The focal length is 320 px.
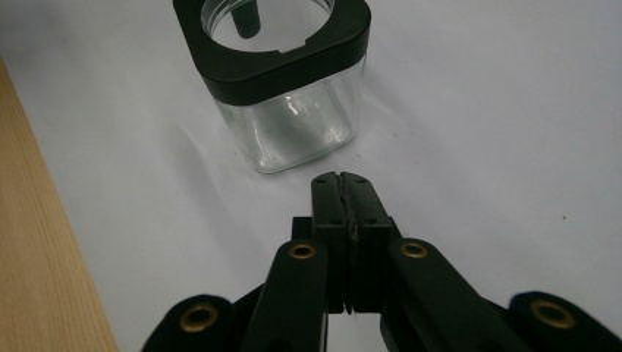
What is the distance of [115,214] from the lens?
0.183 metres

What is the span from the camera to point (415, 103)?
0.669 ft

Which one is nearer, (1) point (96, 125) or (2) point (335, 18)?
(2) point (335, 18)

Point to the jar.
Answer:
(283, 94)

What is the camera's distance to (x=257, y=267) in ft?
0.539

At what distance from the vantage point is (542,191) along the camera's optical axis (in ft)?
0.565

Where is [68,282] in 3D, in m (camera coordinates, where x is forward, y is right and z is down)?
(0.168, -0.129, 0.056)

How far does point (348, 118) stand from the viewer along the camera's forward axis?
0.197 m

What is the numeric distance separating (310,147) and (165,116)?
0.332ft

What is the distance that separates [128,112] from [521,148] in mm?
250

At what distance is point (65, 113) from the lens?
0.217 m

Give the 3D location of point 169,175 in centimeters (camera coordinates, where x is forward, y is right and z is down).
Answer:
(19.2, -8.5, -0.1)

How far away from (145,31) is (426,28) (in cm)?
21.4

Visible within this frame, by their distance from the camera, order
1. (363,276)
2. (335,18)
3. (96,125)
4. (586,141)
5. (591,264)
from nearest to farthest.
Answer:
(363,276)
(335,18)
(591,264)
(586,141)
(96,125)

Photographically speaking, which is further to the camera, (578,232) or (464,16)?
(464,16)

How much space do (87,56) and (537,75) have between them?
321 millimetres

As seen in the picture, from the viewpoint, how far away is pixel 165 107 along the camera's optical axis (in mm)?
214

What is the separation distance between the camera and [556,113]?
19.4 cm
